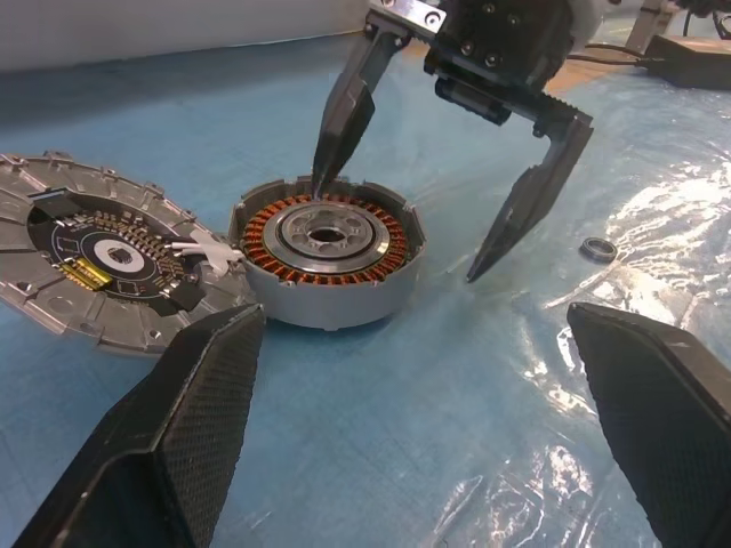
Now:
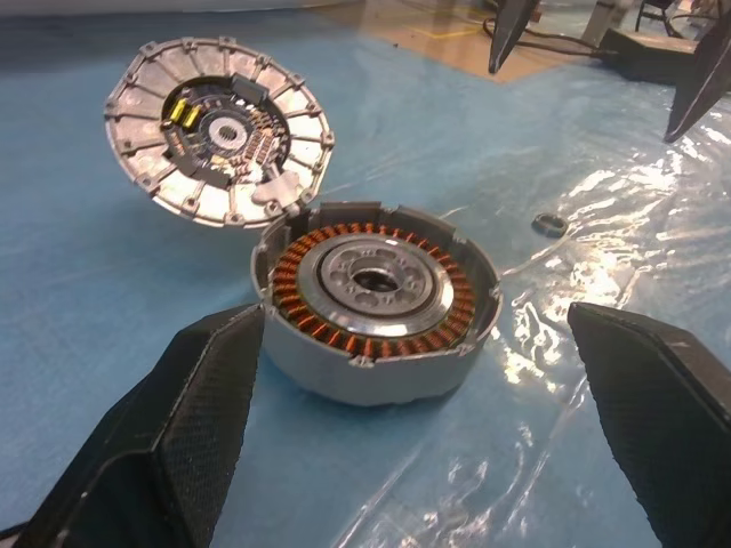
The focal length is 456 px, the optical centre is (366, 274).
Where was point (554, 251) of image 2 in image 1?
[604, 278]
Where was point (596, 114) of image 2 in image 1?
[643, 127]
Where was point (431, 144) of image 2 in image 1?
[471, 167]
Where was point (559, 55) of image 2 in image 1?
[601, 65]
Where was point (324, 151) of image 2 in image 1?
moved
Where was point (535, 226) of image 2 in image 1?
[582, 252]
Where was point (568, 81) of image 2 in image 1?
[611, 93]
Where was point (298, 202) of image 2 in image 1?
moved
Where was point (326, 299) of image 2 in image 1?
moved
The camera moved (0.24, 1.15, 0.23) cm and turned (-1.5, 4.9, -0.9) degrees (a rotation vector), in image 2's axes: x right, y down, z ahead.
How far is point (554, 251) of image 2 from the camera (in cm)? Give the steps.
Same point in image 1: (604, 278)
Lens distortion: small
With the camera's turn undone = (604, 278) rotated by (1.5, -4.9, 0.9) degrees = (556, 269)
Parallax in y = 269 - 251 = 18 px
Pixels from centre = 269 - 274 = -5 px
Depth = (focal length * move down - pixels from centre * move ahead) / parallax = (456 * 1.15 - (-5) * 0.23) / 18 = (524.4 - (-1.15)) / 18 = 525.55 / 18 = 29.2 cm
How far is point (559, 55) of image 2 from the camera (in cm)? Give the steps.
Same point in image 1: (601, 65)
Lens distortion: small
With the camera's turn undone = (601, 65) rotated by (1.5, -4.9, 0.9) degrees = (559, 62)
Parallax in y = 62 - 55 = 7 px, too small to triangulate
Estimated depth ≈ 76.5 cm
